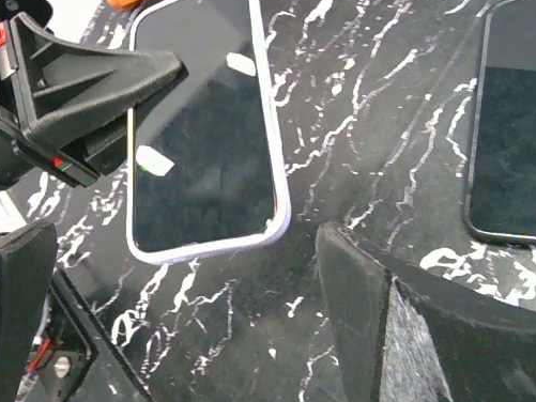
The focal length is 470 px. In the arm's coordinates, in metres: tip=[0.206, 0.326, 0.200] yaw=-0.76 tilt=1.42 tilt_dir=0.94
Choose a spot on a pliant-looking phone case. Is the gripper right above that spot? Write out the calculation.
Pliant-looking phone case: at (205, 249)
Where the gripper would land: (395, 317)
Gap right in the image ~ -0.020 m
Gap up in the image ~ 0.008 m
Image right, in the arm's axes = (cos(yaw), sin(yaw)) = (cos(-0.76), sin(-0.76)) = (0.725, -0.689)
Image up, in the arm's axes = (-sin(yaw), cos(yaw)) = (0.689, 0.725)
Move = gap right * image right + gap up * image up = -0.020 * (0.725, -0.689) + 0.008 * (0.689, 0.725) = (-0.009, 0.020) m
Goal = tip + move = (0.206, 0.326) + (-0.009, 0.020) = (0.197, 0.346) m
Length of the move = sqrt((-0.009)**2 + 0.020**2) = 0.022 m
Lined up (within 0.02 m)? 0.022 >= 0.02, so no
